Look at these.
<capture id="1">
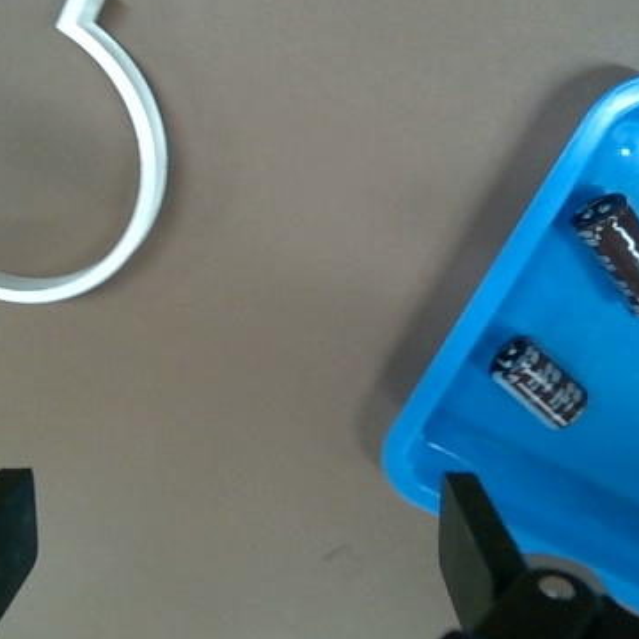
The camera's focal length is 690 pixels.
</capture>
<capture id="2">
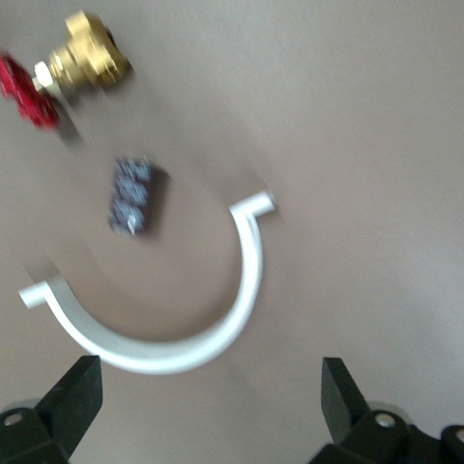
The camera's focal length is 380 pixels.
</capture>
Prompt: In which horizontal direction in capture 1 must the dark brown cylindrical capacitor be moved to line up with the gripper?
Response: Left.

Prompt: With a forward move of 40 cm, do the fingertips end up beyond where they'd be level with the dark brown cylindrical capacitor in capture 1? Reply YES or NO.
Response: YES.

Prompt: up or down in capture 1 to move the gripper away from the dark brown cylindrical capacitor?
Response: Down.

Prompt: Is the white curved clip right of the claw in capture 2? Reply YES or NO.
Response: NO.

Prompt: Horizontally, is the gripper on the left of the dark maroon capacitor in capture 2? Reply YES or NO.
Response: NO.

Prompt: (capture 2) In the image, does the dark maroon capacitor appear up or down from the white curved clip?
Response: Up.

